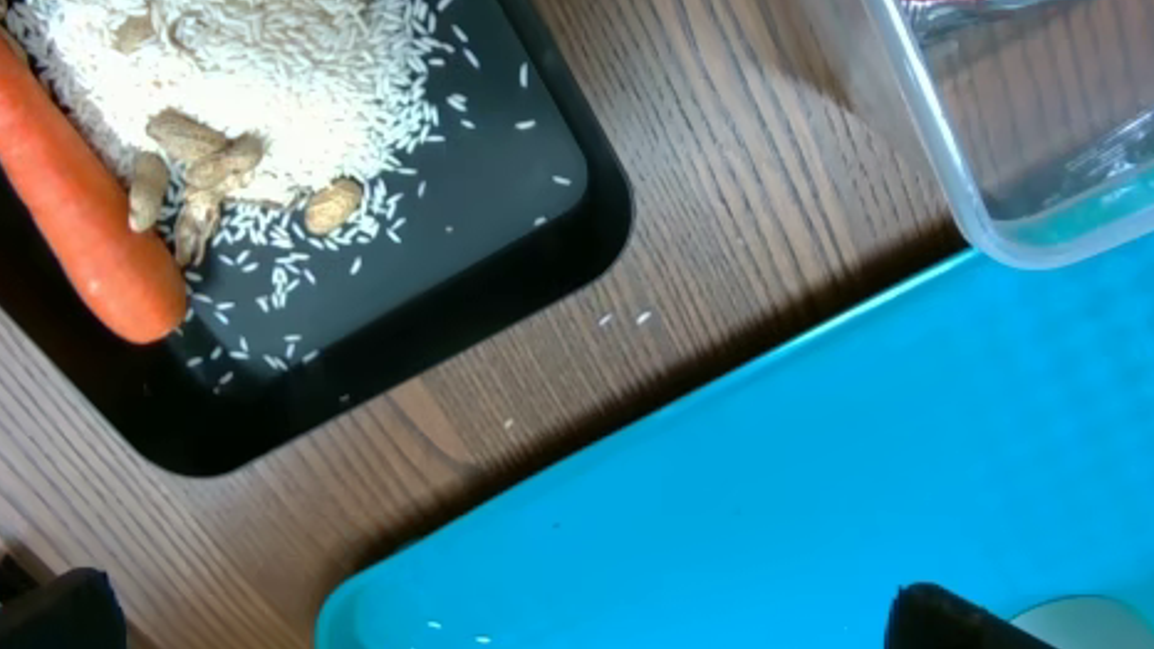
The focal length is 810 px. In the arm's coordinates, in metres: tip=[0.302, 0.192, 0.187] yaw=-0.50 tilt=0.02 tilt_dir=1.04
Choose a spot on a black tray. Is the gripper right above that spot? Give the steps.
Black tray: at (511, 236)
Where the gripper would land: (504, 183)
Gap right in the picture ≈ 0.002 m
Gap up in the picture ≈ -0.019 m
Picture right, in the arm's axes = (cos(yaw), sin(yaw)) = (cos(-0.50), sin(-0.50)) = (0.878, -0.479)
Picture up, in the arm's axes = (-sin(yaw), cos(yaw)) = (0.479, 0.878)
Move = gap right × picture right + gap up × picture up = 0.002 × (0.878, -0.479) + (-0.019) × (0.479, 0.878) = (-0.007, -0.018) m
New position = tip + move = (0.302, 0.192) + (-0.007, -0.018) = (0.295, 0.174) m
Distance to move = √((-0.007)² + (-0.018)²) = 0.019 m
Lined up (within 0.02 m)? 0.019 < 0.02, so yes
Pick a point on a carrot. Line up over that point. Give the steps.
Carrot: at (115, 261)
Where the gripper would land: (504, 183)
Gap right in the picture ≈ -0.124 m
Gap up in the picture ≈ -0.020 m
Picture right, in the arm's axes = (cos(yaw), sin(yaw)) = (cos(-0.50), sin(-0.50)) = (0.878, -0.479)
Picture up, in the arm's axes = (-sin(yaw), cos(yaw)) = (0.479, 0.878)
Move = gap right × picture right + gap up × picture up = -0.124 × (0.878, -0.479) + (-0.020) × (0.479, 0.878) = (-0.118, 0.042) m
New position = tip + move = (0.302, 0.192) + (-0.118, 0.042) = (0.184, 0.234) m
Distance to move = √((-0.118)² + 0.042²) = 0.125 m
Lined up to begin with (within 0.02 m)? 0.125 ≥ 0.02, so no
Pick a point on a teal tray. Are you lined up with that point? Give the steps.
Teal tray: at (1011, 439)
Where the gripper would land: (504, 183)
Gap right in the picture ≈ 0.199 m
Gap up in the picture ≈ -0.099 m
Picture right, in the arm's axes = (cos(yaw), sin(yaw)) = (cos(-0.50), sin(-0.50)) = (0.878, -0.479)
Picture up, in the arm's axes = (-sin(yaw), cos(yaw)) = (0.479, 0.878)
Move = gap right × picture right + gap up × picture up = 0.199 × (0.878, -0.479) + (-0.099) × (0.479, 0.878) = (0.127, -0.182) m
New position = tip + move = (0.302, 0.192) + (0.127, -0.182) = (0.429, 0.010) m
Distance to move = √(0.127² + (-0.182)²) = 0.222 m
Lined up (within 0.02 m)? 0.222 ≥ 0.02, so no
